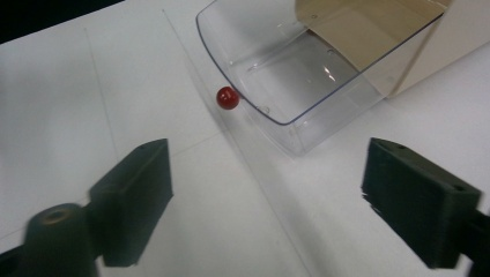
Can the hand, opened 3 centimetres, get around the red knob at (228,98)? yes
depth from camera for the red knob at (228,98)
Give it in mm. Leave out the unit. 181
